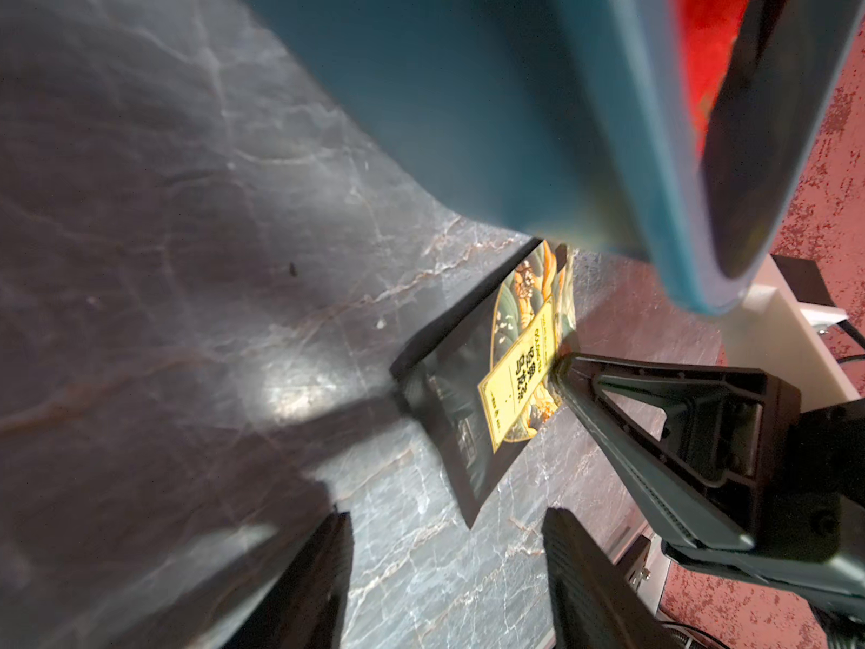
fingertip approach distance the yellow label ... 5.1cm
the yellow label lateral position vs fingertips ... right by 2.4cm
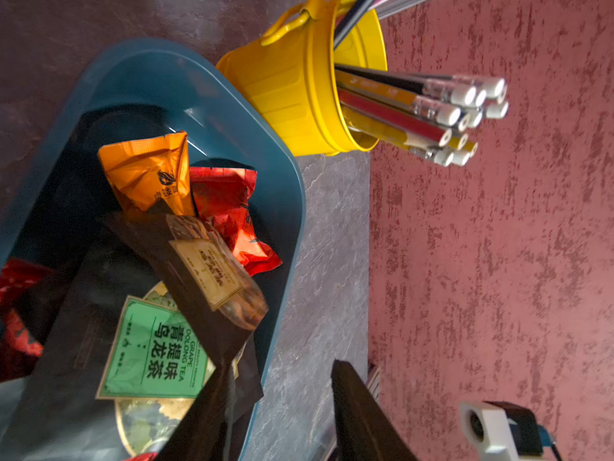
fingertip approach distance the yellow label located at <206, 263> ... 4.9cm
the yellow label located at <206, 263> lateral position vs fingertips ... left by 4.0cm
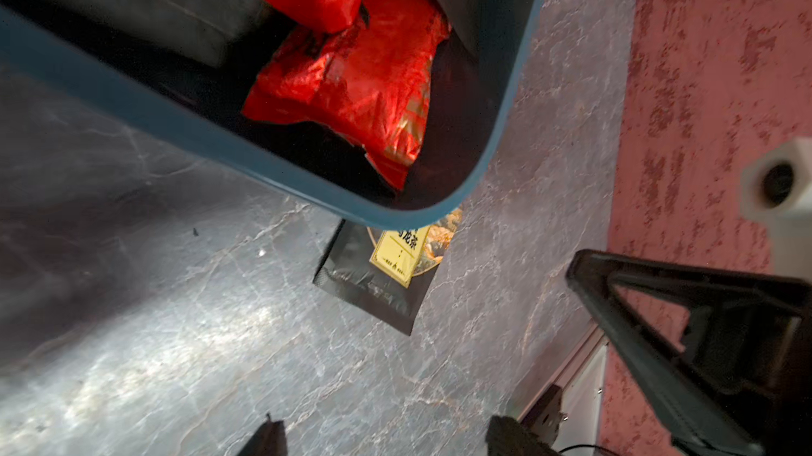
fingertip approach distance the yellow label ... 10.7cm
the yellow label lateral position vs fingertips ... right by 0.7cm
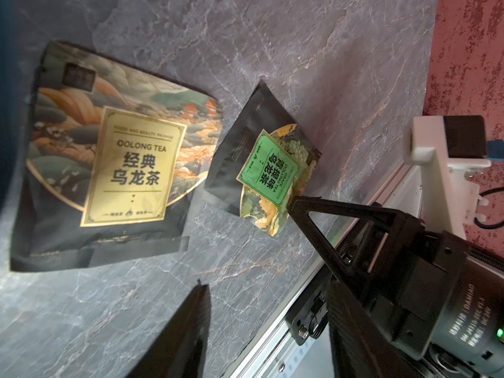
fingertip approach distance the yellow label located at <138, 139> ... 4.5cm
the yellow label lateral position vs fingertips ... left by 6.2cm
